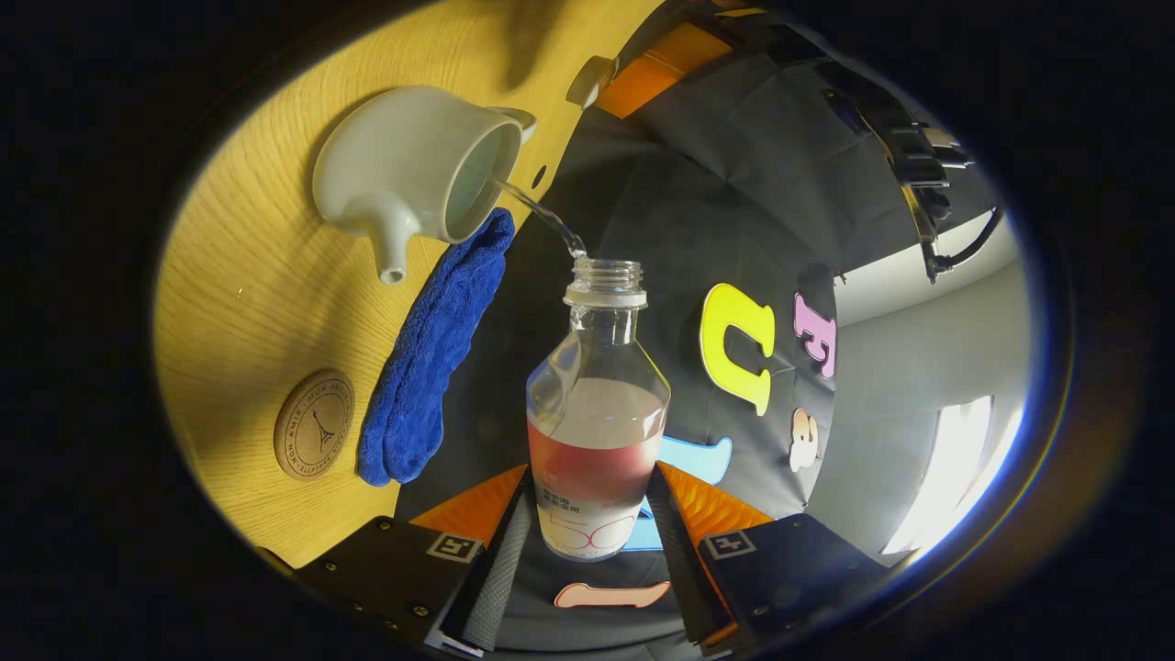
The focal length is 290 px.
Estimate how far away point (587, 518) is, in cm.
10.9
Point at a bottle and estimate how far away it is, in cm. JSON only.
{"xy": [598, 386], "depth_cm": 10.0}
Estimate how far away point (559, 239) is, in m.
0.577
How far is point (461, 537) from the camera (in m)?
0.065
